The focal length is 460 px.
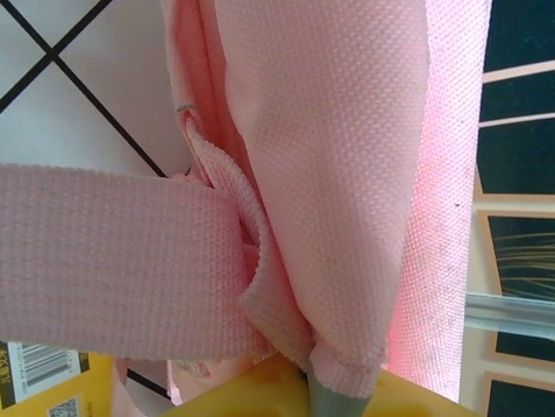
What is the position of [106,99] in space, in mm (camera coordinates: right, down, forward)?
(-87, -56, 242)

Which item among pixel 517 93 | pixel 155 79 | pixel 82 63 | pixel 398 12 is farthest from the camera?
pixel 517 93

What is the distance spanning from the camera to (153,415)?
0.881 feet

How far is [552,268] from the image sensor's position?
1.931 feet

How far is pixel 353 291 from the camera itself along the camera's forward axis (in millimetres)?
65

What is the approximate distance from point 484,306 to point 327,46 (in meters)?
0.744

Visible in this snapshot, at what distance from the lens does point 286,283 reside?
0.243 ft

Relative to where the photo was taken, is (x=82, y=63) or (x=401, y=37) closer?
(x=401, y=37)

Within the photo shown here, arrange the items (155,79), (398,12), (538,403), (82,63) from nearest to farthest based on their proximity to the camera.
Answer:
(398,12)
(82,63)
(155,79)
(538,403)

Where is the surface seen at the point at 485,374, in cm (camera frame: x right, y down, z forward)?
(31.6, 25.2, 67.2)

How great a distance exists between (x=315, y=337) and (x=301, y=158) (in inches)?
1.12

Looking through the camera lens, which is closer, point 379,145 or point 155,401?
point 379,145

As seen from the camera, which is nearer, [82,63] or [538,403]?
[82,63]

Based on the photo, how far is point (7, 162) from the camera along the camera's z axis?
0.205m

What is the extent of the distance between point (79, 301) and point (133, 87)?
0.206 m

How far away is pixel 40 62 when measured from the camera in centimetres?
21.5

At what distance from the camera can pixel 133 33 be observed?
0.834 ft

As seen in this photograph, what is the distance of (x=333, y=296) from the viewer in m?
0.066

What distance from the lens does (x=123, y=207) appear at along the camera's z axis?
72 millimetres

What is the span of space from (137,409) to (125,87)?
0.575ft

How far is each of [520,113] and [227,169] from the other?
421mm

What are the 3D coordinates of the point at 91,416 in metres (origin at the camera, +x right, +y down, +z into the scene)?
(-0.089, 0.099, 0.223)
